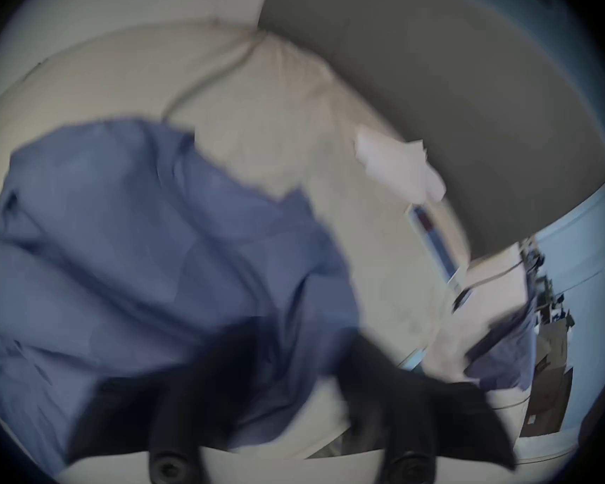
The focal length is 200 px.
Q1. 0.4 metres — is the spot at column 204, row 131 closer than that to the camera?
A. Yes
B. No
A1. A. Yes

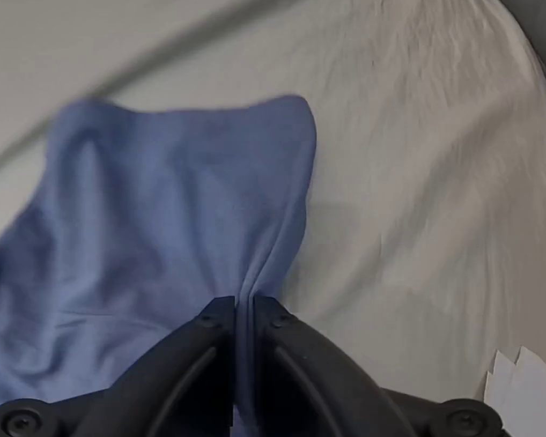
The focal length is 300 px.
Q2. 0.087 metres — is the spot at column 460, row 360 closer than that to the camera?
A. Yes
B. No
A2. B. No

